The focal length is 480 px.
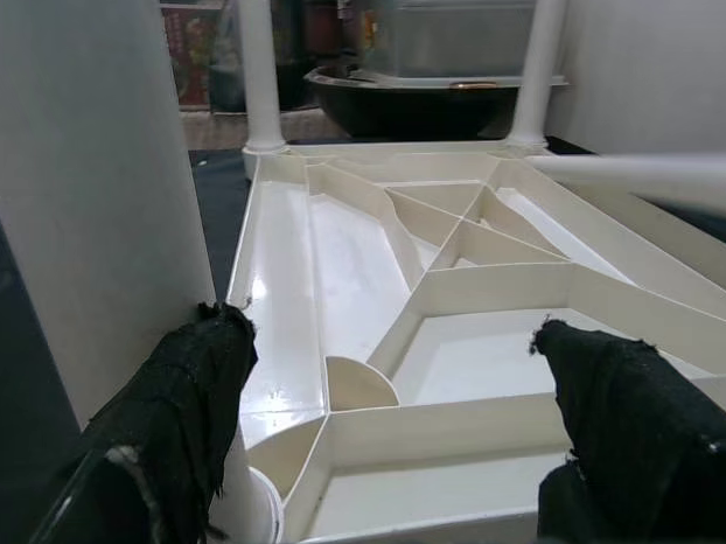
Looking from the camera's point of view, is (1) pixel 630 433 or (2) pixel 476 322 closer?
(1) pixel 630 433

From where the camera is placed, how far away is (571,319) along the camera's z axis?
0.946 ft

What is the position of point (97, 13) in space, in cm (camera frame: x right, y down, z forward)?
(-3.9, -3.8, 7.1)

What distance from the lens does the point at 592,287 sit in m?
0.285

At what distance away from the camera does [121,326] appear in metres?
0.089

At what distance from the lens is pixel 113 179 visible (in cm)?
7.9

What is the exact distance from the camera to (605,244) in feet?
1.183

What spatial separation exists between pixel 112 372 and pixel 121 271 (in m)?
0.019

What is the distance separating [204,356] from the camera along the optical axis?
0.078 metres

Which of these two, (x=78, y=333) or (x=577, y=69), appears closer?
(x=78, y=333)

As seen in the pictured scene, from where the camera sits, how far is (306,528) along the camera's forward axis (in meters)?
0.160

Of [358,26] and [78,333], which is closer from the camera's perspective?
[78,333]

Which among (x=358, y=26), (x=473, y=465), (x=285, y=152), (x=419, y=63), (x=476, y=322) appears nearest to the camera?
(x=473, y=465)

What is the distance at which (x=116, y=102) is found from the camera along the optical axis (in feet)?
0.251

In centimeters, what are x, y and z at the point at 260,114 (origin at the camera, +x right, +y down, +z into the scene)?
(-11.3, -17.4, 53.2)

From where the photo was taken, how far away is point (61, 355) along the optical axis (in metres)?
0.089

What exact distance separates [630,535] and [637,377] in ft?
0.076

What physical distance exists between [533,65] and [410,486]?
0.532 m

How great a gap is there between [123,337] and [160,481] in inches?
1.39

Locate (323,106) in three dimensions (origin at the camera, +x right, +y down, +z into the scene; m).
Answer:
(-0.063, -0.266, 0.771)

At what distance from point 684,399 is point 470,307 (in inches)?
8.87

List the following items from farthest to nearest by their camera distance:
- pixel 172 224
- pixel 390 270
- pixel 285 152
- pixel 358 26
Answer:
pixel 358 26
pixel 285 152
pixel 390 270
pixel 172 224

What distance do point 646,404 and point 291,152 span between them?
51.3cm
